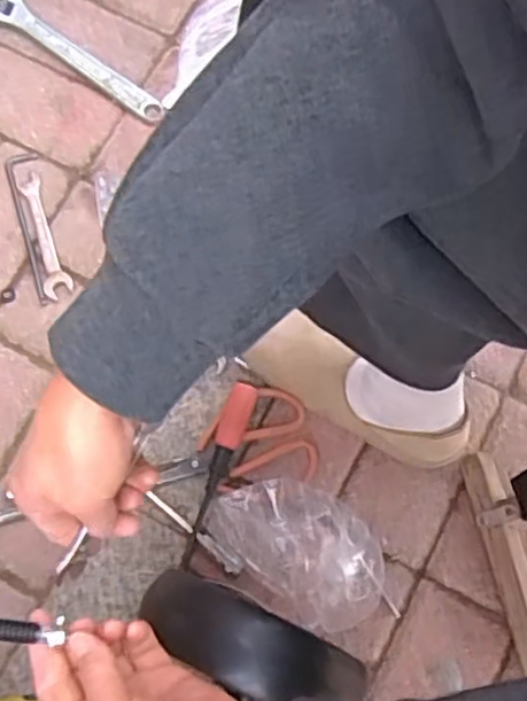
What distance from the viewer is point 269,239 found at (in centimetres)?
32.6

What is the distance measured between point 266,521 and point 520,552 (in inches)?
9.31

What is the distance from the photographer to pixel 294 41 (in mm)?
309

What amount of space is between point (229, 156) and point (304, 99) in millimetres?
37

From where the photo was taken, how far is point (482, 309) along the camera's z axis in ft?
1.609

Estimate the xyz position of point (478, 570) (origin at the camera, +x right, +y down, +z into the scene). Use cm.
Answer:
(20.0, 20.6, 72.0)

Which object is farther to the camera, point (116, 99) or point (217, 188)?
point (116, 99)

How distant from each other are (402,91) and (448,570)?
0.529 m

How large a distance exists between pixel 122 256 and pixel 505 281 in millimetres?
215

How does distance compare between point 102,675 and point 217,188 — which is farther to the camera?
point 102,675

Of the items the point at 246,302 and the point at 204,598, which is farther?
the point at 204,598

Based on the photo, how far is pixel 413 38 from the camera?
297 millimetres

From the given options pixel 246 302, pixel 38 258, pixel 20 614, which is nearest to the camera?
pixel 246 302

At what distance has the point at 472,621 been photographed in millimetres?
708

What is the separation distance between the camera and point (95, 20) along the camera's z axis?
2.919 feet

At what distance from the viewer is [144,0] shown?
90.7cm

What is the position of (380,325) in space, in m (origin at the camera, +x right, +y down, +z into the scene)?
(0.083, -0.017, 0.560)

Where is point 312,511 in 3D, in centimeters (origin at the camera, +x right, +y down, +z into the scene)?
(4.7, 15.2, 72.4)

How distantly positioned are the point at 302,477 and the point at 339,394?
0.291 feet

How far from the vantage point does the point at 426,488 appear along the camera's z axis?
2.442 feet

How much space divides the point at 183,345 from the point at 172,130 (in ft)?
0.303

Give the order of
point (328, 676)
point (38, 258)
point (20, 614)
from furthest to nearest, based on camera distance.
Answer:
1. point (38, 258)
2. point (20, 614)
3. point (328, 676)

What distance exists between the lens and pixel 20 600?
68.0cm
